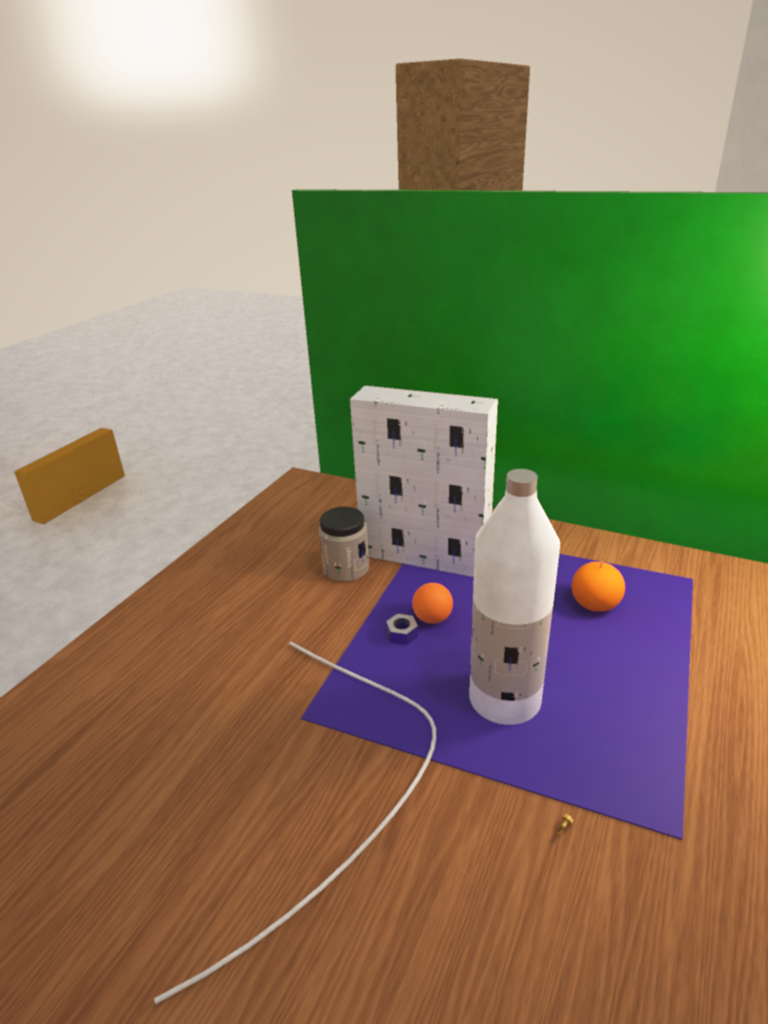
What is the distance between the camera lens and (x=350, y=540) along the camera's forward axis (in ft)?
3.274

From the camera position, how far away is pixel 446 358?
124.4cm

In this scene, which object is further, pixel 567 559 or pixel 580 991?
pixel 567 559

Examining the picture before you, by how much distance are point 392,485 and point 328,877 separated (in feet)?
1.774

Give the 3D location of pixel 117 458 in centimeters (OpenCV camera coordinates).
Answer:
(-121.2, -24.3, 301.8)

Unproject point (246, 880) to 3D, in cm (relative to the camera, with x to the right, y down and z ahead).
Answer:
(-13.3, 35.7, 64.2)

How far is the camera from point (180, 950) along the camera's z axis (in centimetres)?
59.1

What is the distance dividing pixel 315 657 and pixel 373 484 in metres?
0.279

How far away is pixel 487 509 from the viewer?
991mm

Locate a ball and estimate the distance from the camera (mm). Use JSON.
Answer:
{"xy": [432, 603], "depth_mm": 913}

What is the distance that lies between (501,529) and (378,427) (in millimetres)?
345

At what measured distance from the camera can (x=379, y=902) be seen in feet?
2.032

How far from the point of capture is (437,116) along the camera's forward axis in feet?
5.622

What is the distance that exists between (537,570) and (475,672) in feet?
0.574

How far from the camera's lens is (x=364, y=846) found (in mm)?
661

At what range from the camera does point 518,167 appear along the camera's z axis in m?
2.189

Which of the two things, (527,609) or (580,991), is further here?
(527,609)

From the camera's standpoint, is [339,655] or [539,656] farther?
[339,655]
